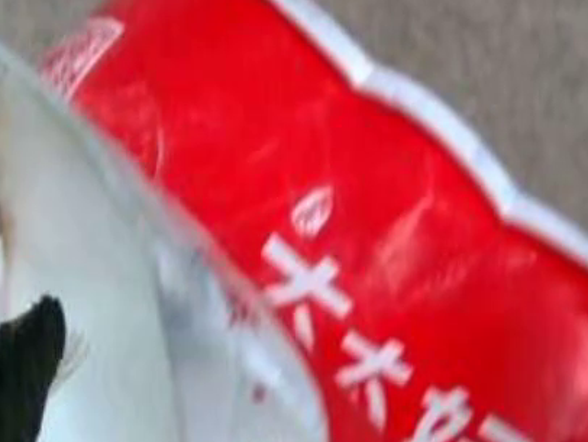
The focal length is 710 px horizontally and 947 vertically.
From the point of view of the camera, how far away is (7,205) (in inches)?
5.77

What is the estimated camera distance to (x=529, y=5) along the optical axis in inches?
7.14

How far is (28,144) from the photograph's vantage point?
0.460 ft

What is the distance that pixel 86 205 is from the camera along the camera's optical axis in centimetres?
13.5

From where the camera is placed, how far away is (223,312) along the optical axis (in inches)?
4.42

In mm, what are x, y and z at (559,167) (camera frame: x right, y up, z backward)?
(61, 9, -162)

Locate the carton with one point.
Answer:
(297, 341)

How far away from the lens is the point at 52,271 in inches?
5.63

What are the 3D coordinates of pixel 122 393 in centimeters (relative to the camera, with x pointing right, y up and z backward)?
(-3.3, -2.5, -13.2)

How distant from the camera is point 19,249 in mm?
147

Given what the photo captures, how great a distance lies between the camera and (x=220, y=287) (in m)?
0.113
